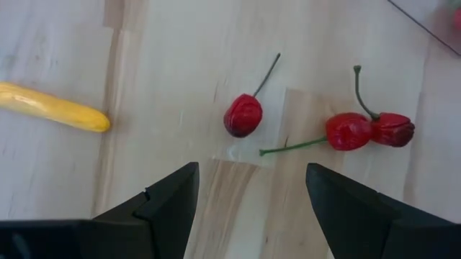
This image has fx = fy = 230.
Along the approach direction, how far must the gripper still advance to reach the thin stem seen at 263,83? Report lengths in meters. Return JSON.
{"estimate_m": 0.045}
